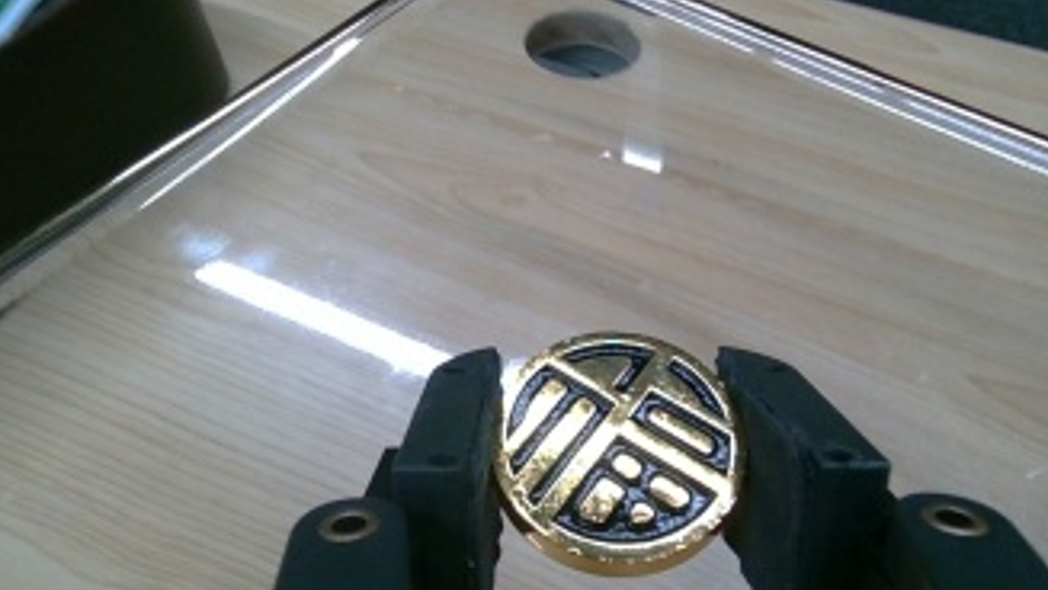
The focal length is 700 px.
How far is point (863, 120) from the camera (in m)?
0.276
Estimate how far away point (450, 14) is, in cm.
30.7
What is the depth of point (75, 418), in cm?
19.6
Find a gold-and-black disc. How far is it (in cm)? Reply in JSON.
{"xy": [620, 444], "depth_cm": 8.9}
